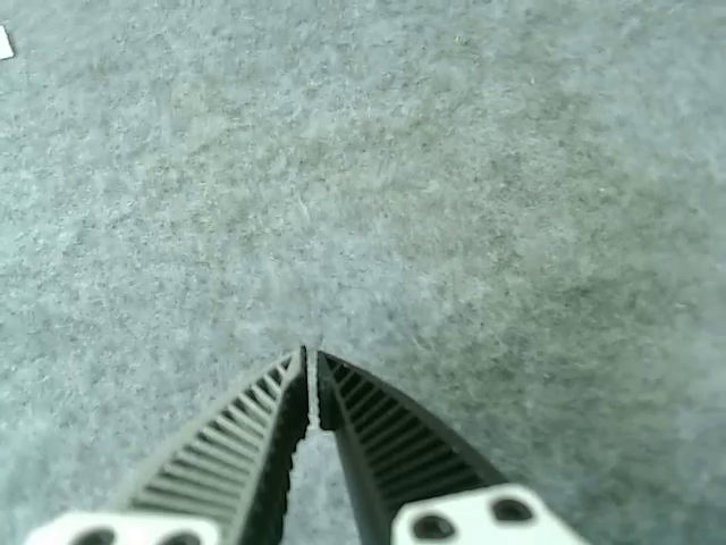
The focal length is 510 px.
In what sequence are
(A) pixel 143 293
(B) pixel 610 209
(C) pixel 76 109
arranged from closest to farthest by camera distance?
(B) pixel 610 209, (A) pixel 143 293, (C) pixel 76 109

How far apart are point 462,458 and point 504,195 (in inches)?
4.85

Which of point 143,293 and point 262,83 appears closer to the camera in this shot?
point 143,293

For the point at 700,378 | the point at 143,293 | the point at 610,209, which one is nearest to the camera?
the point at 700,378

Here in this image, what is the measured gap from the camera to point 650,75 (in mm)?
197

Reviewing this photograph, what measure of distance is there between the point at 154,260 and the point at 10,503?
0.10 meters

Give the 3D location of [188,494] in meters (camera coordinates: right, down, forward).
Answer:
(-0.026, 0.034, 0.079)

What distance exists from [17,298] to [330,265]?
134 millimetres

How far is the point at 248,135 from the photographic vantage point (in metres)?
0.23

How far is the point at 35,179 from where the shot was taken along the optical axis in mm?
240

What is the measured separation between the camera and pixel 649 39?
0.20 meters

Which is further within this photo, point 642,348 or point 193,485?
point 642,348

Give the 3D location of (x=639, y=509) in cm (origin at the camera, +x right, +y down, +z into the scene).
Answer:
(7.6, 6.4, 14.0)

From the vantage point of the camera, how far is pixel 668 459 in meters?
0.14

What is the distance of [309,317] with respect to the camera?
0.601ft

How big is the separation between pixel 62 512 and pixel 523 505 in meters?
0.16

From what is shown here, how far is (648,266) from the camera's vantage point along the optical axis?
0.548 ft

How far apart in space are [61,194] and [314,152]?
119 millimetres

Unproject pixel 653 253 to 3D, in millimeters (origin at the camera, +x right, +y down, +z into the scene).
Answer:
(96, -6, 168)

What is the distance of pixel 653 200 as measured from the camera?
17.6 cm

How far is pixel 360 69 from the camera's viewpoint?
0.23m

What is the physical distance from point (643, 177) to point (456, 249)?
69 mm
